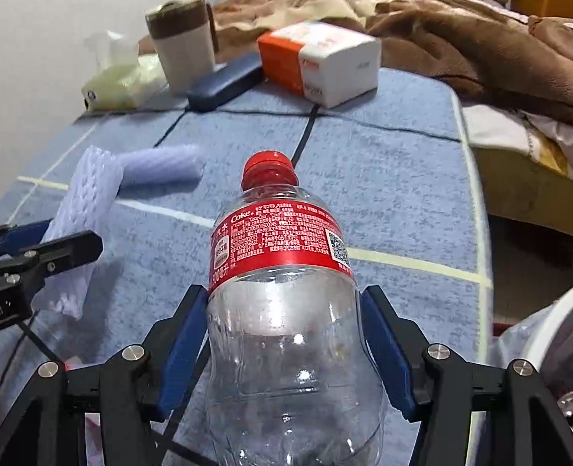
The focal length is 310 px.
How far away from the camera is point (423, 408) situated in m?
0.063

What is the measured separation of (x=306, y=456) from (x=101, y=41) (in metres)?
0.531

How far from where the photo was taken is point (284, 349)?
0.087 m

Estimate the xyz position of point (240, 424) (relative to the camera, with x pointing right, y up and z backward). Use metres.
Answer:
(-0.014, -0.059, -0.081)

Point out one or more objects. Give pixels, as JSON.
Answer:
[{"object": "empty clear Coke bottle", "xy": [284, 333]}]

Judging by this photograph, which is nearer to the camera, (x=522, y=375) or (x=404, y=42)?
(x=522, y=375)

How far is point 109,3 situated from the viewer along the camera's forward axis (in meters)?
1.007

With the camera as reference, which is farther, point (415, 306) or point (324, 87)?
point (324, 87)

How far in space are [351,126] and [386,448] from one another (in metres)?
0.269

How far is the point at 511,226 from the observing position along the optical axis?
73.9 cm

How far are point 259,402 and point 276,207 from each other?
0.068 m

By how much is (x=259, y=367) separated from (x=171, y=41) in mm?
393

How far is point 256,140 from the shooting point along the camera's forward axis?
0.951ft

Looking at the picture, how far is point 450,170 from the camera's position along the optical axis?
0.773 feet

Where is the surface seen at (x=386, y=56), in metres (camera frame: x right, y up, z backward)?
(0.195, 0.336, -0.500)

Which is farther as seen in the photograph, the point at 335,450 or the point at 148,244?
the point at 148,244

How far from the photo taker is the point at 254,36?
0.648 meters

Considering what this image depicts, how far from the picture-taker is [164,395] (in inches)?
2.59
